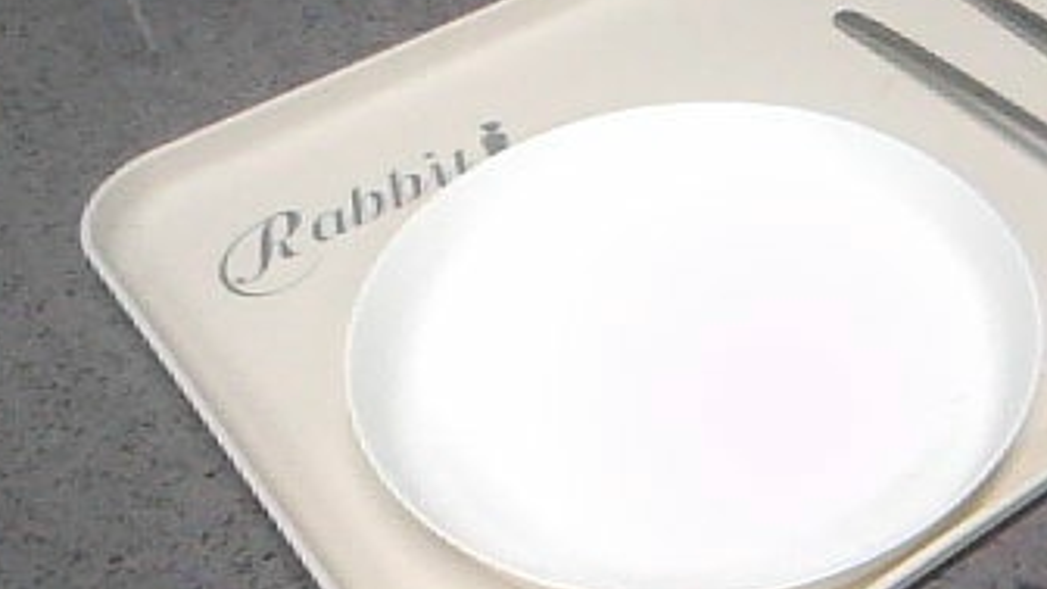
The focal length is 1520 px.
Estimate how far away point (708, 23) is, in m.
0.524
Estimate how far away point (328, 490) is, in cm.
39.1
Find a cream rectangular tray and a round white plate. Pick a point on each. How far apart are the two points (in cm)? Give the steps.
Cream rectangular tray: at (235, 238), depth ≈ 45.9 cm
Round white plate: at (693, 356), depth ≈ 41.3 cm
Offset across the image ≈ 14.3 cm
Depth offset = 45.9 − 41.3 = 4.6 cm
Straight-line distance = √(offset across the image² + depth offset²) = √(14.3² + 4.6²) = 15.0 cm
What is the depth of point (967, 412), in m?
0.391
